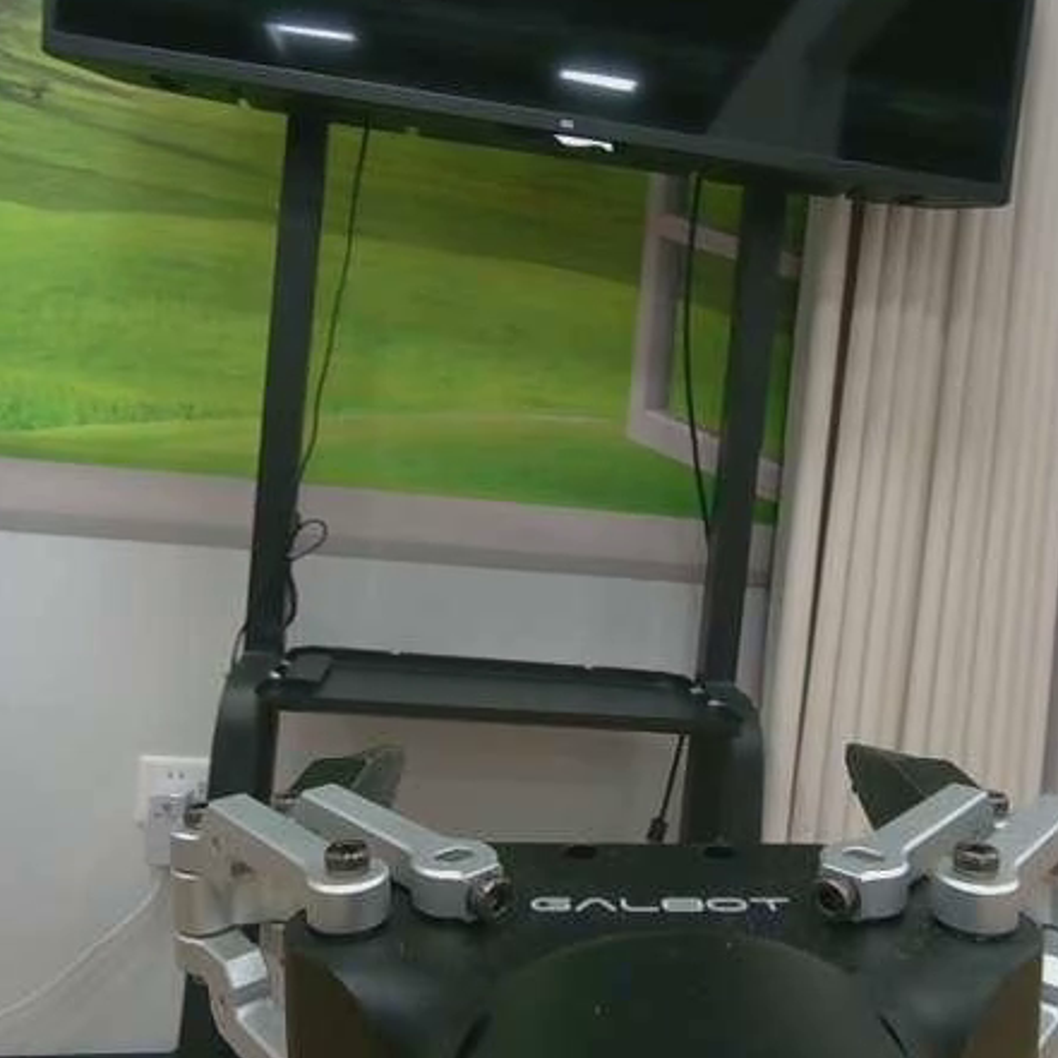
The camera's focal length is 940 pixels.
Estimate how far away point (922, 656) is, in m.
1.148
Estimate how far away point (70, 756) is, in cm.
110.5
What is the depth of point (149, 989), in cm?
114.1
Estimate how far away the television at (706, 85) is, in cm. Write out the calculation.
Physical size ~ 87.9 cm
Opposite edges: (159, 85), (1020, 85)
Size in pixels = 1020 - 159 = 861 px
Depth = focal length * physical size / size in pixels = 940 * 87.9 / 861 = 96.0 cm
